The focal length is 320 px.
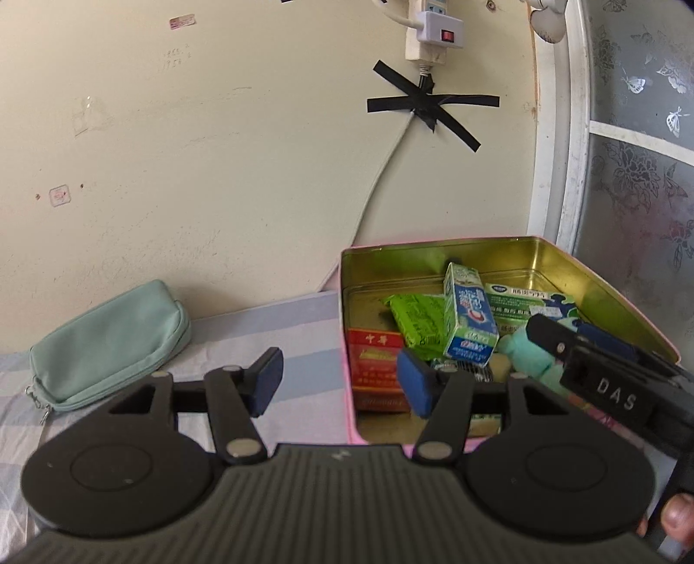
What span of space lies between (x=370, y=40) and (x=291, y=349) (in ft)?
1.284

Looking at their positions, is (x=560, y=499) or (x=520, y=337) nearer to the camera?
(x=560, y=499)

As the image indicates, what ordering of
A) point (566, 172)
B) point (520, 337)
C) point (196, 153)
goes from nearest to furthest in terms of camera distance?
point (520, 337) → point (196, 153) → point (566, 172)

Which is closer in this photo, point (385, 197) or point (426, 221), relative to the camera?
point (385, 197)

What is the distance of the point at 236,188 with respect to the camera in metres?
0.369

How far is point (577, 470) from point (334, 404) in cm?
24.4

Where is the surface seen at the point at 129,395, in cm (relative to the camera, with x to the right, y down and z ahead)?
(-6.1, 3.4, 7.6)

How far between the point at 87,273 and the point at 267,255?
0.851 ft

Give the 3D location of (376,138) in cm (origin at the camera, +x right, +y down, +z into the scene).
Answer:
(4.9, -18.4, 39.3)

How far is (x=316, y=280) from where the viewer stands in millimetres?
459

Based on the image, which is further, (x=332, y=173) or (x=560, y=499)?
(x=332, y=173)

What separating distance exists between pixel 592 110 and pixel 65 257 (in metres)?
0.850

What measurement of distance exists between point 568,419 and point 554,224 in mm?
594

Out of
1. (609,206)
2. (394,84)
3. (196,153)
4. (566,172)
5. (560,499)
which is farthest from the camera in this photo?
(566,172)

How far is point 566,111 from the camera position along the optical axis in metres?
0.409

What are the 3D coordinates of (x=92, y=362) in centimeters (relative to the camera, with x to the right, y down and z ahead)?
(-28.2, 9.5, 28.5)

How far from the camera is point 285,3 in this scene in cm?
27.8

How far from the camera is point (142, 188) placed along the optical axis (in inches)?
12.90

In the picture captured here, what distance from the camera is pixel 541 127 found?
447mm

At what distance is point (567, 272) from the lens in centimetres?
35.5

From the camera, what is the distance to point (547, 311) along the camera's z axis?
12.21 inches

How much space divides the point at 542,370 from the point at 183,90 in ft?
1.484

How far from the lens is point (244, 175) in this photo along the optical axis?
364mm
